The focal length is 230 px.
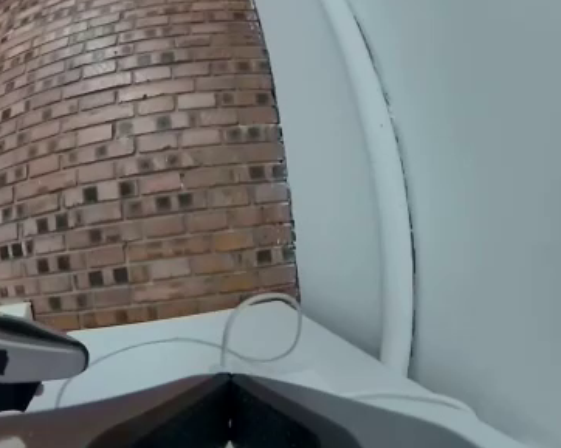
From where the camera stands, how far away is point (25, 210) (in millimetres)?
451

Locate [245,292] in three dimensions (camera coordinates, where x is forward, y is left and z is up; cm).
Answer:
(63.5, 9.5, -19.2)

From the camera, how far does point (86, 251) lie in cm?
50.7

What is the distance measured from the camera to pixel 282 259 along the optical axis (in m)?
0.674

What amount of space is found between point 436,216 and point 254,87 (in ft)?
2.109

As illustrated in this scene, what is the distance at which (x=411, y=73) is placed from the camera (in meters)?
0.258

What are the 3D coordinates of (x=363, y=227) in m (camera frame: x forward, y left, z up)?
(0.386, -0.136, -0.003)

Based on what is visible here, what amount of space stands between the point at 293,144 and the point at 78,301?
752 mm

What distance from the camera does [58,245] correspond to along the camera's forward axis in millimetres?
480

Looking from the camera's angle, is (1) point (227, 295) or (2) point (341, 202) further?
(1) point (227, 295)

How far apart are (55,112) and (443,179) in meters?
0.944

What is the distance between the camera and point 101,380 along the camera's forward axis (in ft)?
0.799

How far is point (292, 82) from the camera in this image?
579 millimetres

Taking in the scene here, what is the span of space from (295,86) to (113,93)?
52.5 centimetres

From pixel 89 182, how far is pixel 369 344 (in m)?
0.779

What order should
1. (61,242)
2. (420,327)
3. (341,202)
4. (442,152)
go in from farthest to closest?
(61,242) > (341,202) > (420,327) > (442,152)

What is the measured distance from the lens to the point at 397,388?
0.234 meters

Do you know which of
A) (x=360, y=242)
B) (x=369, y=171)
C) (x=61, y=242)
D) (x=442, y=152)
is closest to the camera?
(x=442, y=152)

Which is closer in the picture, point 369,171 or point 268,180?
point 369,171

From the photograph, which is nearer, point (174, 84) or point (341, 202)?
point (341, 202)

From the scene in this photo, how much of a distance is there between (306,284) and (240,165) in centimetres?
38.0

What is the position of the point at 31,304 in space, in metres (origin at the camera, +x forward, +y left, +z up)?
(0.433, 0.738, -0.222)

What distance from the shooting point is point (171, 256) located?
0.581m
